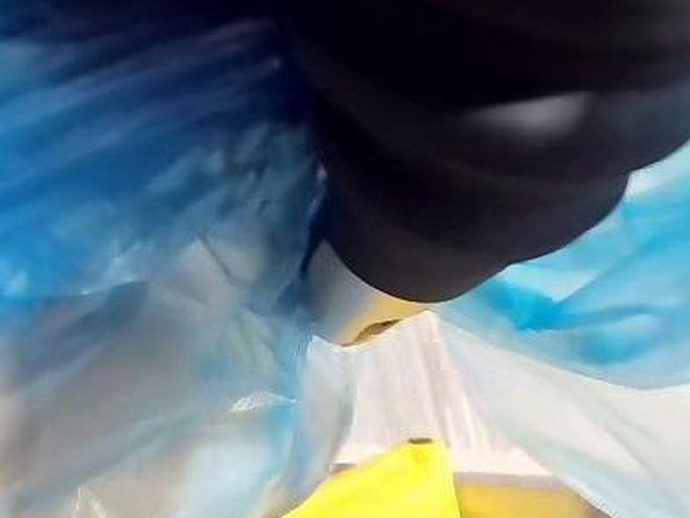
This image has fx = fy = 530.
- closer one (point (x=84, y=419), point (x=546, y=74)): point (x=546, y=74)
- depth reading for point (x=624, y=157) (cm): 7.3
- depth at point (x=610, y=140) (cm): 7.0
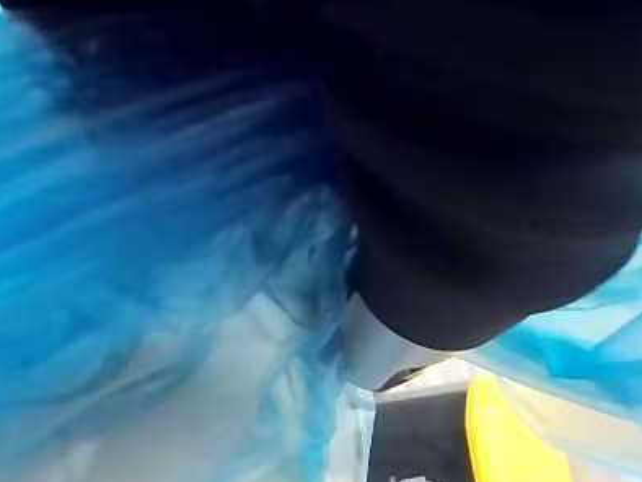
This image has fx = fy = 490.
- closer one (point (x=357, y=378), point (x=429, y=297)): point (x=429, y=297)
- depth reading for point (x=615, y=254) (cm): 7.1
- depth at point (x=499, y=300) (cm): 7.5
